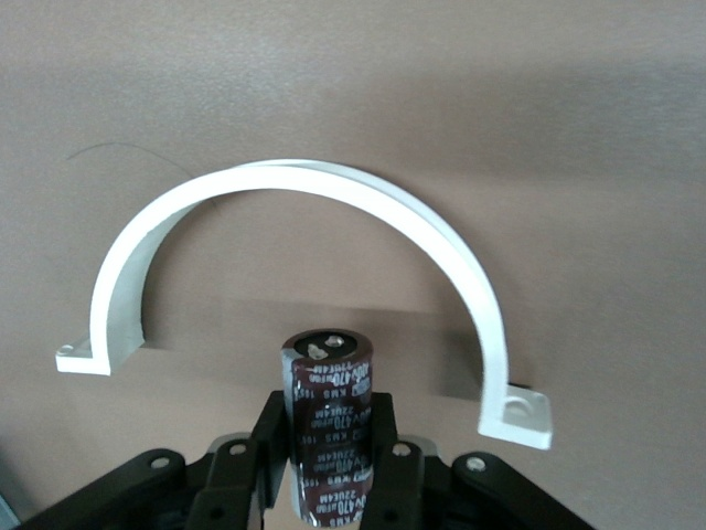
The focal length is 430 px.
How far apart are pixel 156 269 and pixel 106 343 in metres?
0.035

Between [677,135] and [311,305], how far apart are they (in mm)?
138

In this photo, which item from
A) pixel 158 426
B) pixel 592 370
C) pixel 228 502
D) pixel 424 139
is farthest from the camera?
pixel 158 426

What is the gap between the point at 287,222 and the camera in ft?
0.535

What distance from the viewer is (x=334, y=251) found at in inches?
6.46

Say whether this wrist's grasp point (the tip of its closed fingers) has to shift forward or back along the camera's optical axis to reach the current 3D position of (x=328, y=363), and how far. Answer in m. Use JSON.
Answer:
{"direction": "back", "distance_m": 0.036}

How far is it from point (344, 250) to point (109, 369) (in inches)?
4.18

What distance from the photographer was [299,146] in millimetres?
151

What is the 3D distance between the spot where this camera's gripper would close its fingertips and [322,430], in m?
0.034

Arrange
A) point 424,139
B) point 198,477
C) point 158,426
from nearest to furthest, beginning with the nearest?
point 198,477
point 424,139
point 158,426

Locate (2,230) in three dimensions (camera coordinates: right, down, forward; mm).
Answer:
(-154, -17, 184)

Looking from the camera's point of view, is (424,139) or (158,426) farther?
(158,426)

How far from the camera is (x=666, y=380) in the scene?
16.3 cm

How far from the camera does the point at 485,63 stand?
13.3 centimetres

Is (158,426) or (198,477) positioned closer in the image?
(198,477)

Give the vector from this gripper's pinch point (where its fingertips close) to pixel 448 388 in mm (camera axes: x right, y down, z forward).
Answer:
(49, -13, 15)

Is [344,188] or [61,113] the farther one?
[61,113]

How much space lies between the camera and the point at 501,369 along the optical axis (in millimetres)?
143

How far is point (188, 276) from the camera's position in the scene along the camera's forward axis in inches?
7.02

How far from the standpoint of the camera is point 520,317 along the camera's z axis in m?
0.163

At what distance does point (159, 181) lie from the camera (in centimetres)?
16.5

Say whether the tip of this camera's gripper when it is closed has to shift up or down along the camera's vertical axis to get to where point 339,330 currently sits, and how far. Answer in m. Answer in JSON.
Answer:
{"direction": "up", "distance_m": 0.041}

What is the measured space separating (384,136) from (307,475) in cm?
11.5

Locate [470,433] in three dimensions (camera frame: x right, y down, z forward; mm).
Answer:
(50, 71, 186)

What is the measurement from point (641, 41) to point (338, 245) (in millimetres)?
115

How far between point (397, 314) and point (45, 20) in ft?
0.539

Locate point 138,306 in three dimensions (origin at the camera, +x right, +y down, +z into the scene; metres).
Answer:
(-0.094, 0.016, 0.184)
